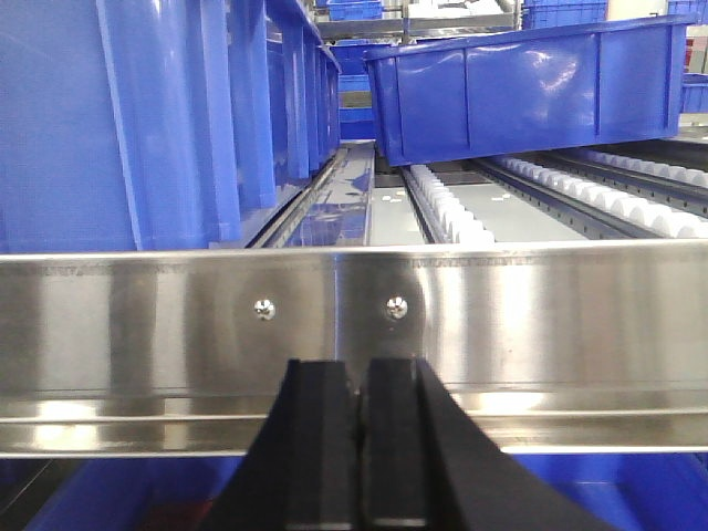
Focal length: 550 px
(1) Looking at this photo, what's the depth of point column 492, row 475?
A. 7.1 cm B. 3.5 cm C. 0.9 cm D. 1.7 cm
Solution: A
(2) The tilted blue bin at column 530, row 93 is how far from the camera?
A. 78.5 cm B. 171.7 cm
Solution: A
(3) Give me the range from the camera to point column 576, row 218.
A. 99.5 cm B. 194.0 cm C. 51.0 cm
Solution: C
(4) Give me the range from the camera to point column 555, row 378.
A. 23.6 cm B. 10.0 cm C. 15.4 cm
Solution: A
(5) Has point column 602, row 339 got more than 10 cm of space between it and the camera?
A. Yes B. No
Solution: A
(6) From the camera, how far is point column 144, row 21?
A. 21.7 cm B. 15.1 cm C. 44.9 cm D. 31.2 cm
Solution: A
